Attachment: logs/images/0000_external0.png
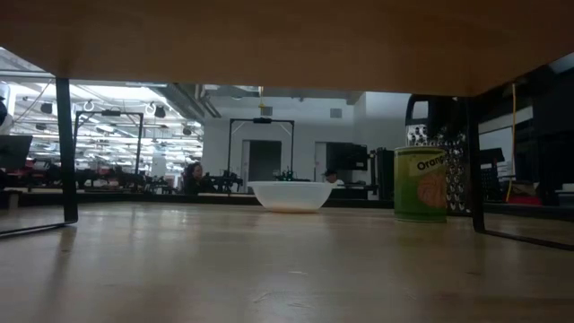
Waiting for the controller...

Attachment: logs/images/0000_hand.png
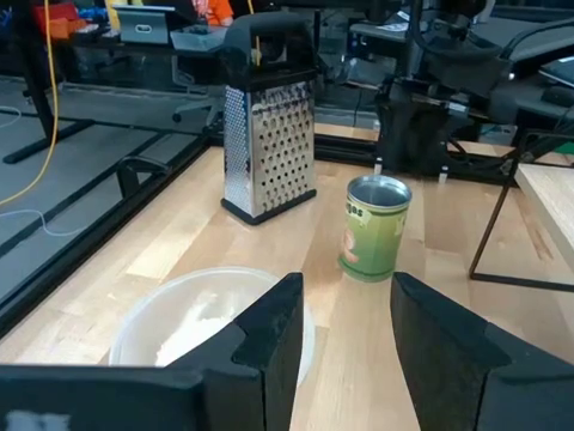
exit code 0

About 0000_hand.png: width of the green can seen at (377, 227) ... 5.8 cm
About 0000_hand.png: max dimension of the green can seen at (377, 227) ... 11.8 cm
